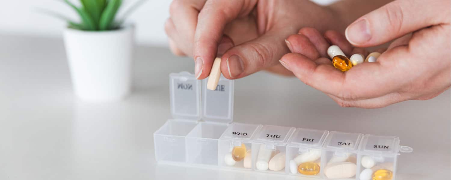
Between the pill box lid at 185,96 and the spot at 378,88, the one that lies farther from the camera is the pill box lid at 185,96.
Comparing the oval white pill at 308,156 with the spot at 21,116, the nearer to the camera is the oval white pill at 308,156.
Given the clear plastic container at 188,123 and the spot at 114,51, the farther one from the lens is the spot at 114,51.
